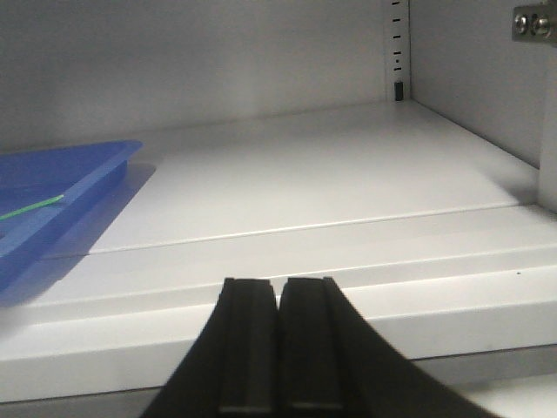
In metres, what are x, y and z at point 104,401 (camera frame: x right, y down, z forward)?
(-0.076, 0.091, 0.189)

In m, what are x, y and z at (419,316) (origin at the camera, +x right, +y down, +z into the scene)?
(0.057, 0.049, 0.174)

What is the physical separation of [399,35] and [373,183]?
12.61 inches

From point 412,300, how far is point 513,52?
20.7 cm

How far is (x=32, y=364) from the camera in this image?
181 mm

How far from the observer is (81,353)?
17.9cm

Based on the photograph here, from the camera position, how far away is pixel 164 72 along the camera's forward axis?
566mm

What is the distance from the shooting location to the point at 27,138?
59.6cm

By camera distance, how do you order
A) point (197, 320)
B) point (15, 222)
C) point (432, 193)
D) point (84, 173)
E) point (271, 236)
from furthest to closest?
point (84, 173), point (15, 222), point (432, 193), point (271, 236), point (197, 320)

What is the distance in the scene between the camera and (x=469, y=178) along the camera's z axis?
0.915 feet

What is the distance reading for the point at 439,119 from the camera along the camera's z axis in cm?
42.8

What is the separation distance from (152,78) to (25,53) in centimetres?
16.4

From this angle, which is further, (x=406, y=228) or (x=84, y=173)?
(x=84, y=173)

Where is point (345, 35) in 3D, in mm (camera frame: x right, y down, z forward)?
(84, -202, 546)

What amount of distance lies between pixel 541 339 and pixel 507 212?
0.072 metres

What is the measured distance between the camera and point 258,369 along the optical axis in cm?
7.7

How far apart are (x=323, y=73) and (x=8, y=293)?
1.470 ft

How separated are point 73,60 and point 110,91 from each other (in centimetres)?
5.8

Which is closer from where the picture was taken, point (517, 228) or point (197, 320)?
point (197, 320)

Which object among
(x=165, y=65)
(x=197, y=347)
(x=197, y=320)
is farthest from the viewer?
(x=165, y=65)

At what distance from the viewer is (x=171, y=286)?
203 millimetres

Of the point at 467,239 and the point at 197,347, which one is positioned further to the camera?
the point at 467,239

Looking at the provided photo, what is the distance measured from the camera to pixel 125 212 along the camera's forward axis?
0.990ft
